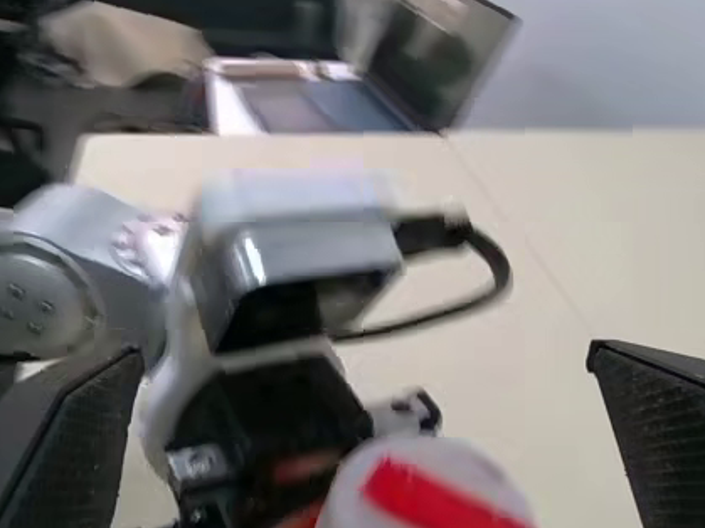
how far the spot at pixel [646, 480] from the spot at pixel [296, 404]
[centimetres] That's roughly 9.7cm.
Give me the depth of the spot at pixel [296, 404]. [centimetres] The camera is 17.1cm from the spot at pixel [296, 404].
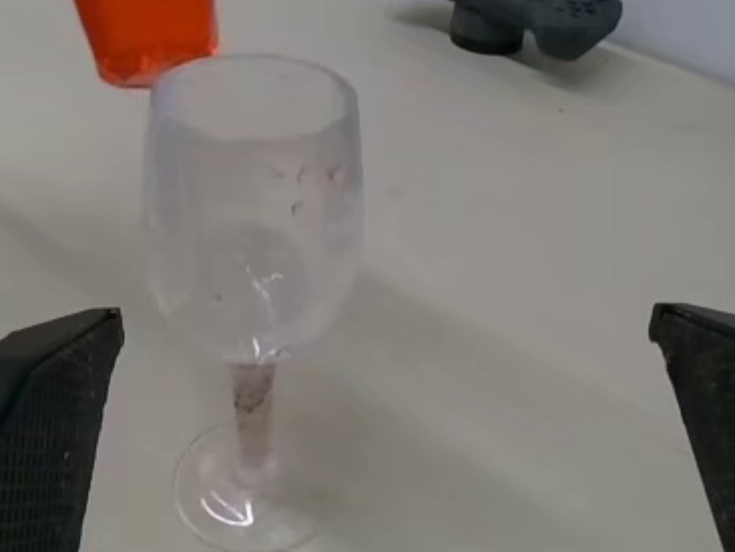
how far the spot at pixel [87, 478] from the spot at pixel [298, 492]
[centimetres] That's roughly 24.1cm.
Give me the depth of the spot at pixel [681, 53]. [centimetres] The camera is 69.2cm from the spot at pixel [681, 53].
